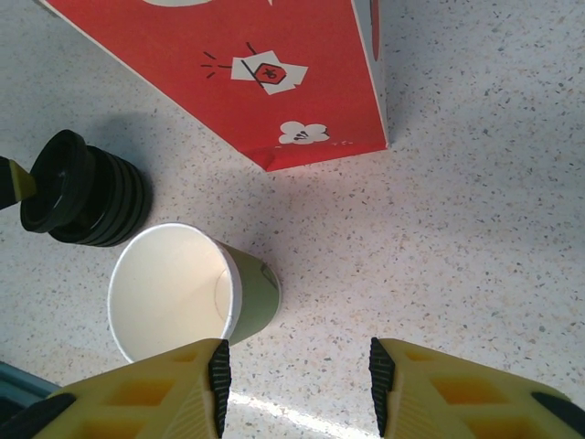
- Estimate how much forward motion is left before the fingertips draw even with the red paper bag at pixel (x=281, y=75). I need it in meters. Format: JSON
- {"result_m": 0.135}
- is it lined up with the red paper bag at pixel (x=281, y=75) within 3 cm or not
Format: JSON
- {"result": false}
